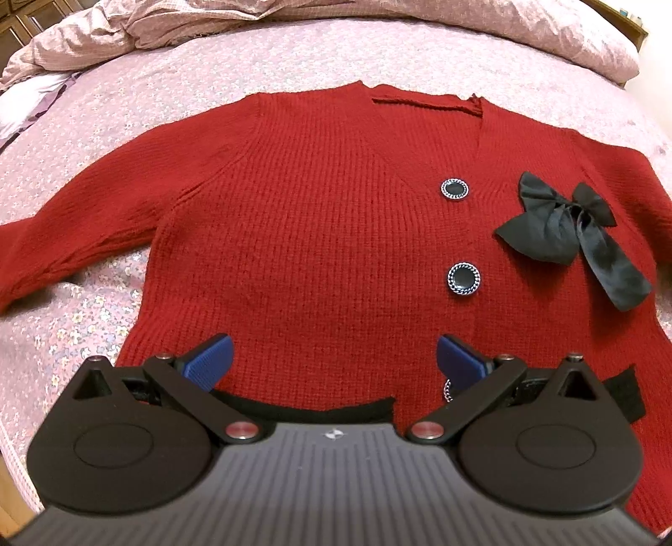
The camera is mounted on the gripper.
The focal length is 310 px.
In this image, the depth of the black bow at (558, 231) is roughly twenty-one centimetres.
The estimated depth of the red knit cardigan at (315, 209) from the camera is twenty-two centimetres.
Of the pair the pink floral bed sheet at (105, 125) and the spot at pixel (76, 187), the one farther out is the pink floral bed sheet at (105, 125).
